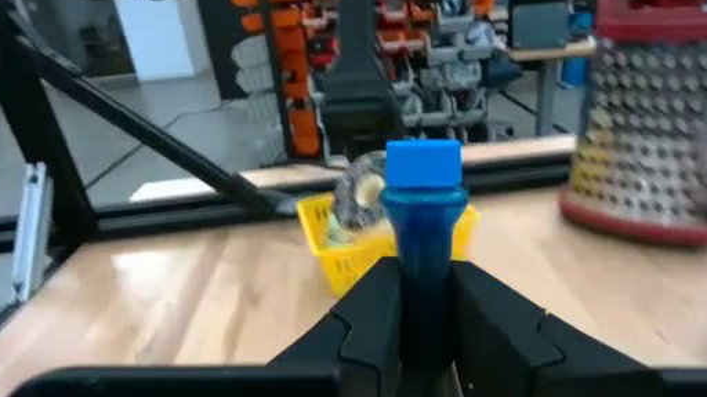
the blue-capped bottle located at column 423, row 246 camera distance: 3.6 in
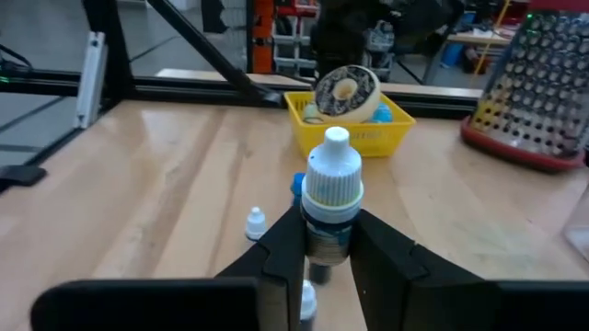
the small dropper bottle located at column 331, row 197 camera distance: 3.3 in
